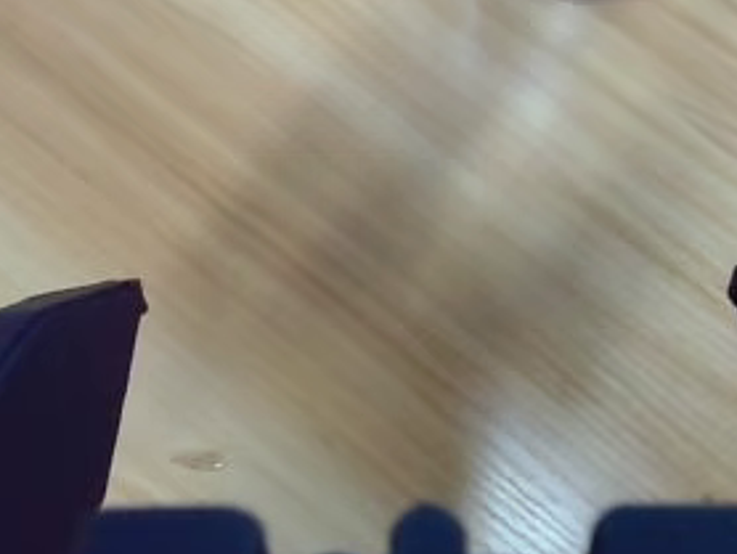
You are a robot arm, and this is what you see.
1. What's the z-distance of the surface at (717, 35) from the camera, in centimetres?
approx. 21.8 centimetres
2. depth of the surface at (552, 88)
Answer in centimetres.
approx. 22.0 centimetres
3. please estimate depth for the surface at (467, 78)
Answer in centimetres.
approx. 22.3 centimetres
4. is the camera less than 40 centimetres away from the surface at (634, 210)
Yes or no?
yes
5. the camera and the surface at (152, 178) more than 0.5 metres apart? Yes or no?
no
